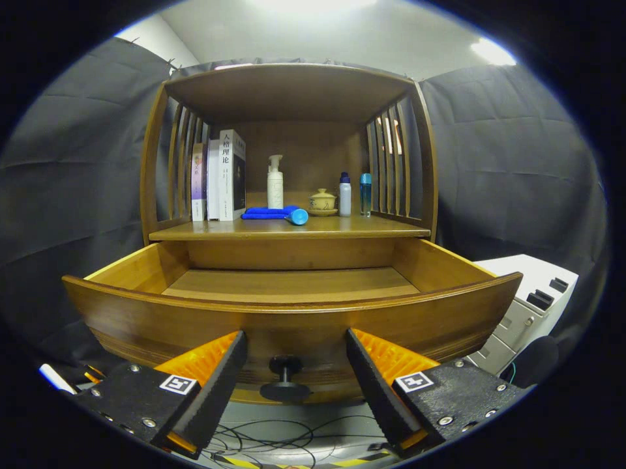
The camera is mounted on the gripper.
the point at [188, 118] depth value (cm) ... 40.7
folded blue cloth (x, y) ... [267, 212]
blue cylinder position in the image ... [298, 216]
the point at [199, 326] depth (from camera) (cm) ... 13.0
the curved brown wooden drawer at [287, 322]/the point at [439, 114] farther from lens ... point at [439, 114]
